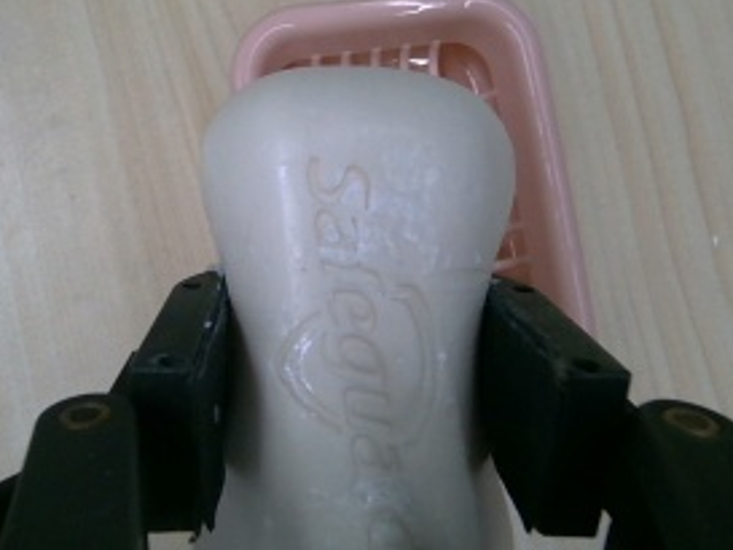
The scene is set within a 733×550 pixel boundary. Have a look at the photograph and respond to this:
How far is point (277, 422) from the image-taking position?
7.2cm

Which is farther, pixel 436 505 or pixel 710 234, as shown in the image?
pixel 710 234

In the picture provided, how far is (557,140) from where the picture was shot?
16.2 centimetres

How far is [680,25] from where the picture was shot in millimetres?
210

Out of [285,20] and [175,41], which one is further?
[175,41]

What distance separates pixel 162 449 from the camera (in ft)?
0.21

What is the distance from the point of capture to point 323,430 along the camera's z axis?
0.07m

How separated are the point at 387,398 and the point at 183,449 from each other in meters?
0.03

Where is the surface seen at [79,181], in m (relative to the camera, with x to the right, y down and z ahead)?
(-0.087, -0.029, 0.167)

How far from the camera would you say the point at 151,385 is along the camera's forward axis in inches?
2.47

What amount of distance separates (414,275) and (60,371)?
0.14 m

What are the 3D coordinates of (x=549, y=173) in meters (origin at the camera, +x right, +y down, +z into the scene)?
(0.047, -0.027, 0.161)

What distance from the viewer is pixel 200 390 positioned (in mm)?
65

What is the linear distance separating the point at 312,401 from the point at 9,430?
135 mm

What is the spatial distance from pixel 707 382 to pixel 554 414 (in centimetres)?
16.6

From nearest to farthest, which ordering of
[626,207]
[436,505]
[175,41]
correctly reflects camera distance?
1. [436,505]
2. [175,41]
3. [626,207]

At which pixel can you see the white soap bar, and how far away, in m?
(363, 312), 0.072 m

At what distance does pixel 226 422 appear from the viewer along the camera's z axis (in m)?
0.08
